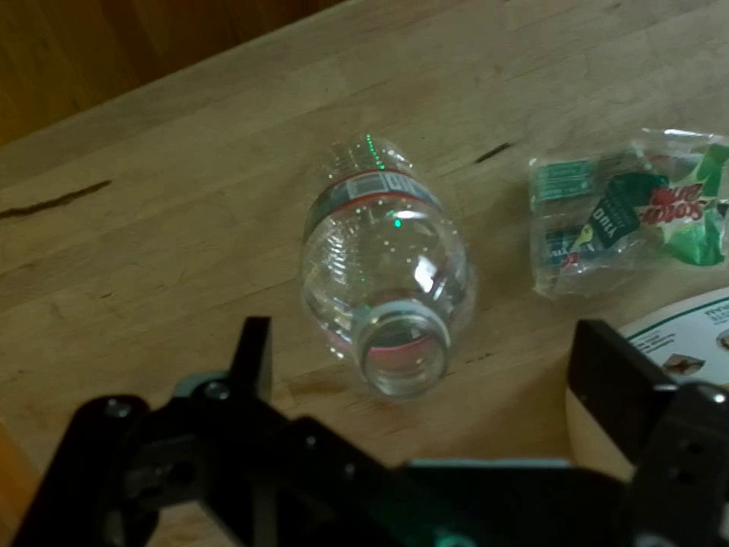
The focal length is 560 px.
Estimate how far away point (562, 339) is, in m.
0.376
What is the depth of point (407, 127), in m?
0.318
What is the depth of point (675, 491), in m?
0.080
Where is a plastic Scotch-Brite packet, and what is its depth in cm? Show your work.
Pixel: (632, 207)
Endpoints: (532, 232), (724, 187)
Size in the image = sqrt((724 - 532)^2 + (232 - 187)^2) = 197 px
Physical size ≈ 11.5 cm
Distance from the camera = focal length * physical size / size in the image = 560 * 11.5 / 197 = 32.7 cm
